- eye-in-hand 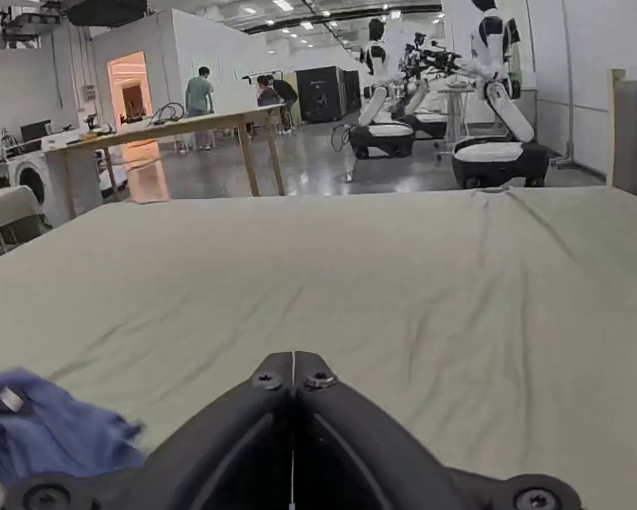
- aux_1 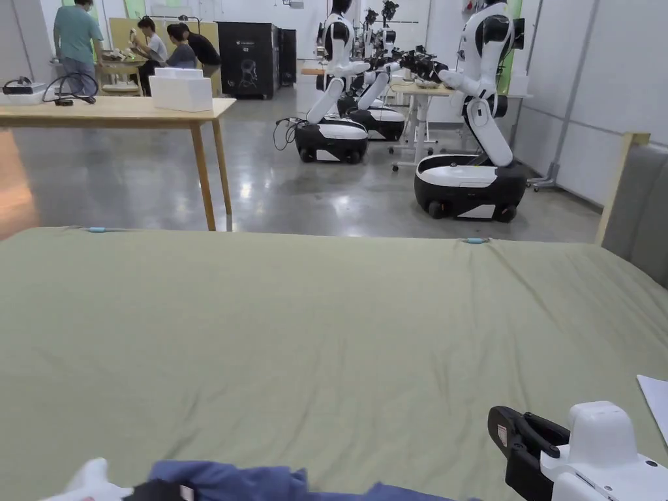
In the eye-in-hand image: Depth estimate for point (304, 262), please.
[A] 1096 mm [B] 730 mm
[B]

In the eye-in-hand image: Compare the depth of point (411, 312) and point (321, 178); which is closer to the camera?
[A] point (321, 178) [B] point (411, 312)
[B]

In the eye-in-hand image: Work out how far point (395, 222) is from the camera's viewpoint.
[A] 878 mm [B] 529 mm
[A]

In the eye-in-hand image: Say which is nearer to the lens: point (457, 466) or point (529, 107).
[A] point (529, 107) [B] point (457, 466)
[B]

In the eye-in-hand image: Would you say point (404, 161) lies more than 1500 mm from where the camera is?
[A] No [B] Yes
[B]

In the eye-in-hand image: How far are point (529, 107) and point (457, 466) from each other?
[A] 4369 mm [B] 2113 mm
[A]

